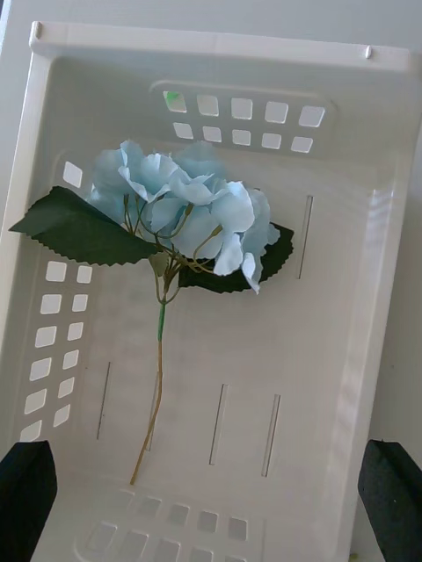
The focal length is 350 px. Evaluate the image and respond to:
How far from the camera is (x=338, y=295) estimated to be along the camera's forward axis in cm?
30.0

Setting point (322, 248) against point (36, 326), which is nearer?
point (36, 326)

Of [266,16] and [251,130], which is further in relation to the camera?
[266,16]

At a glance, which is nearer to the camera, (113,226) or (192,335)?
(113,226)

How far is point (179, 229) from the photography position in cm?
23.9

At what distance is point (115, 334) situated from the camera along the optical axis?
320 millimetres

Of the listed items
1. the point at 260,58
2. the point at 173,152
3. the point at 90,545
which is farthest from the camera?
the point at 173,152

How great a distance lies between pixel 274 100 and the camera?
236 mm

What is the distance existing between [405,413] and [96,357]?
0.922ft

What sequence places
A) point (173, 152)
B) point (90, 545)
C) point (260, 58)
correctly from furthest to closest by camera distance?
point (173, 152) > point (90, 545) > point (260, 58)

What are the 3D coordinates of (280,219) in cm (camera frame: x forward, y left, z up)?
(30.7, -6.3, 5.5)

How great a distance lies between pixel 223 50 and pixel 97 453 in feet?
1.10

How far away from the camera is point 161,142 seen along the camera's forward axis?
1.036 ft

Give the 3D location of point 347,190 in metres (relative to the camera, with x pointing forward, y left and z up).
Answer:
(0.302, -0.122, 0.079)

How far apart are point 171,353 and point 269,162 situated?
19.3 cm

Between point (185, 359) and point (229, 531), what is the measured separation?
0.14 meters

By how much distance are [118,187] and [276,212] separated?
5.50 inches

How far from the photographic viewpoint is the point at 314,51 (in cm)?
19.9

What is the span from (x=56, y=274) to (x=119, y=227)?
0.245 ft

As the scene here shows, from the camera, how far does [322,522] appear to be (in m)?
0.29

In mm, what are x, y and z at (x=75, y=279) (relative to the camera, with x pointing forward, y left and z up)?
(289, 112, 1)

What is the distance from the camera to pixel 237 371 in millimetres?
307

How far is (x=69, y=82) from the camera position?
0.24m
